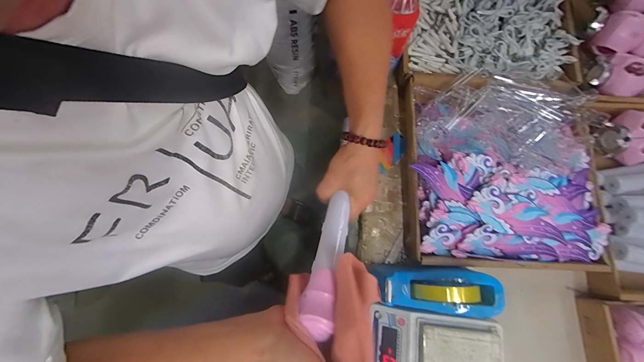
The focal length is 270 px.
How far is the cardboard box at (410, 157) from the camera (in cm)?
52.8
